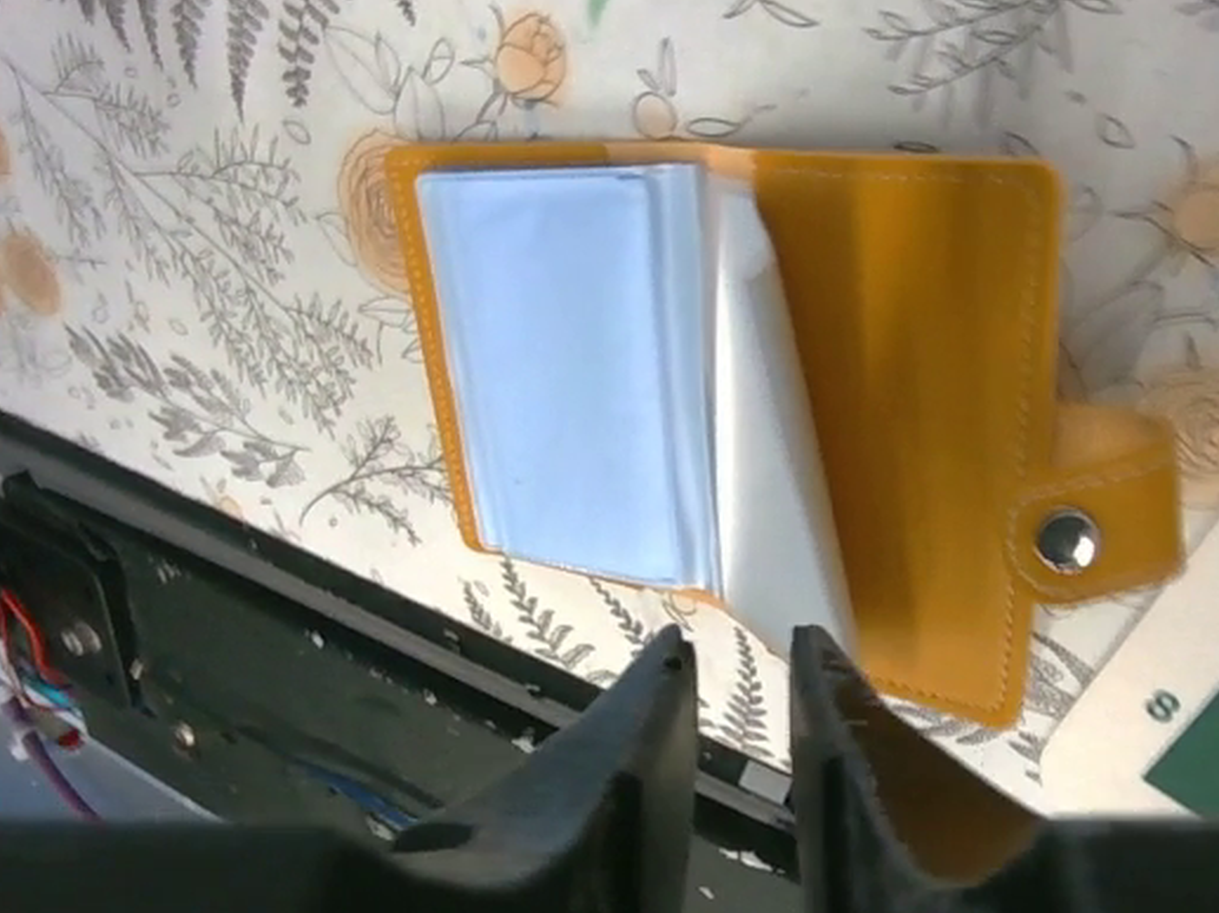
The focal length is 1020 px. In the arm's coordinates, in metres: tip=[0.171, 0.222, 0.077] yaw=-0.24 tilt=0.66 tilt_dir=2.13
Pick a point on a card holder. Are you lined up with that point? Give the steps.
Card holder: pixel (991, 498)
Where the gripper would land, going straight down: (884, 510)
Gap right in the image ≈ 0.021 m
Gap up in the image ≈ 0.008 m
Image right, in the arm's axes = (cos(yaw), sin(yaw)) = (cos(-0.24), sin(-0.24)) = (0.971, -0.238)
Image up, in the arm's axes = (-sin(yaw), cos(yaw)) = (0.238, 0.971)
Move = gap right · image right + gap up · image up = 0.021 · (0.971, -0.238) + 0.008 · (0.238, 0.971) = (0.022, 0.003) m
Target = tip + move = (0.171, 0.222) + (0.022, 0.003) = (0.193, 0.225) m
Distance to move = √(0.022² + 0.003²) = 0.022 m
Lined up (within 0.02 m)? 0.022 ≥ 0.02, so no
